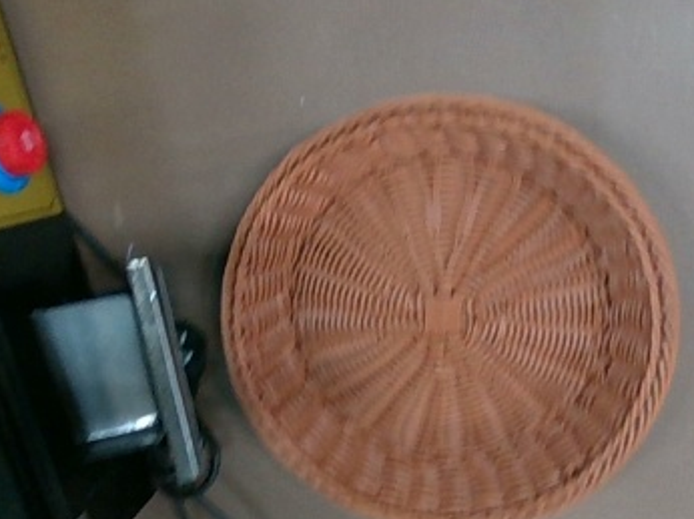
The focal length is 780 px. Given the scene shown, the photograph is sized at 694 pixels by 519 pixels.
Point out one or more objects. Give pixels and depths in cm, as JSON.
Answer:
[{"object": "red button", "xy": [19, 141], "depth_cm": 50.5}]

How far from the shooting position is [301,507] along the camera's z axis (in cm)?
60.0

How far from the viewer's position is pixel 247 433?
1.953 ft

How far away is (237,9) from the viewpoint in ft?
1.749

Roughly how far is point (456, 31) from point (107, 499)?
396 mm

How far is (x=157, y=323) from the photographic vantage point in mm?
506

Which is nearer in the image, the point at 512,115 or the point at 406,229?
the point at 512,115

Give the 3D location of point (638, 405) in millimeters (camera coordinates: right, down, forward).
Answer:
(184, 93, 479)

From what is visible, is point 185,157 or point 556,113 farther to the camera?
point 185,157

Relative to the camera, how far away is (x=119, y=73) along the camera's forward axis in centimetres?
55.7

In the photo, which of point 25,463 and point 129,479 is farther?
point 129,479

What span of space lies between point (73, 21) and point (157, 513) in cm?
38.1

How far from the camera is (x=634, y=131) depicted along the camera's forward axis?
0.500 metres

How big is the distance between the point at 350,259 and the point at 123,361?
0.171m

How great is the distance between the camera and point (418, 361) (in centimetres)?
54.3

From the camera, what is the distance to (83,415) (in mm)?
544

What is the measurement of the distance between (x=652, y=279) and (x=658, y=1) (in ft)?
0.569

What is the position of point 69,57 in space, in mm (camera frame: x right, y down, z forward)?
(-194, -141, 561)
